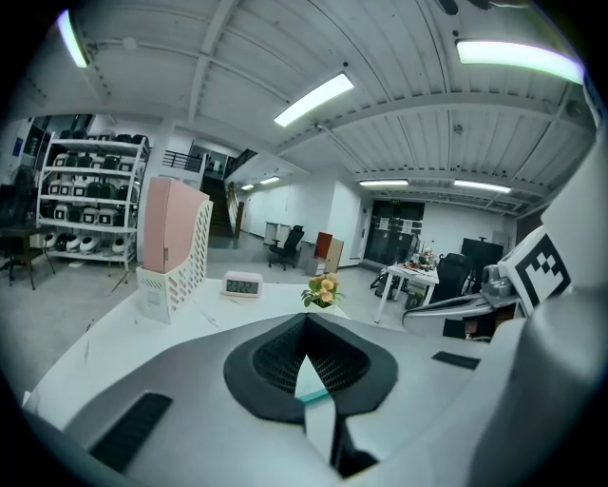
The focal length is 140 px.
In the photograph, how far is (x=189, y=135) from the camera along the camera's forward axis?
299.6 centimetres

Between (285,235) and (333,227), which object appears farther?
(285,235)

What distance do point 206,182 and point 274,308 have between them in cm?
530.1

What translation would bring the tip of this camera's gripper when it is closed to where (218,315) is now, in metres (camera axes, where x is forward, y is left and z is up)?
(0.216, 0.238, -0.140)

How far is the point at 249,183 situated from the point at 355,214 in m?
3.886

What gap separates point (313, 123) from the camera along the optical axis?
1.923m

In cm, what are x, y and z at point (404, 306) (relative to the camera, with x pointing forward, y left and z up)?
(219.0, -181.5, -116.7)

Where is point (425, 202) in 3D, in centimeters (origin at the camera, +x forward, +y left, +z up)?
(356.5, -369.7, 126.2)

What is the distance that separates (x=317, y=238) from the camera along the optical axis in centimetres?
352.3

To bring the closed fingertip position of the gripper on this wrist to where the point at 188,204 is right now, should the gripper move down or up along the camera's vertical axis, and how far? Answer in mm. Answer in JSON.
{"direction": "up", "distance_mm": 148}

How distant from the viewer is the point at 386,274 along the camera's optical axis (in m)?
2.645

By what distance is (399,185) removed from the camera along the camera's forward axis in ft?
11.772

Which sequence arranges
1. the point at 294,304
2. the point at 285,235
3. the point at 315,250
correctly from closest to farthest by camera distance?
the point at 294,304 → the point at 315,250 → the point at 285,235

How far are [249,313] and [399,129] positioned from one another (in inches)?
116.14

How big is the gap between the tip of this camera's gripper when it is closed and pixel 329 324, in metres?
0.024

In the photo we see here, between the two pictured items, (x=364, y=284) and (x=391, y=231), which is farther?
(x=391, y=231)

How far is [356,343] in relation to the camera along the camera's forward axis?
0.061 meters

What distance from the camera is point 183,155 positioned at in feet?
10.130

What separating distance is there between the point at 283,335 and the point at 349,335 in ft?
0.126

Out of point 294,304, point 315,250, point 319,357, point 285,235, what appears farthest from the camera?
point 285,235

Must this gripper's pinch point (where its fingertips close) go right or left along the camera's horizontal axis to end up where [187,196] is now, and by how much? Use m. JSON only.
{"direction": "left", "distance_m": 0.289}

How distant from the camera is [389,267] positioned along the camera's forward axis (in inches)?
63.09

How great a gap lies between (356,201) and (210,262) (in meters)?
4.130

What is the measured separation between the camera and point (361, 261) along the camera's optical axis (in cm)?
494.0

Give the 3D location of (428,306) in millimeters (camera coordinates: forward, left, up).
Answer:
(145, -164, -84)

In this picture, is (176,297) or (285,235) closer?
(176,297)

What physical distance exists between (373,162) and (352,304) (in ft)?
10.352
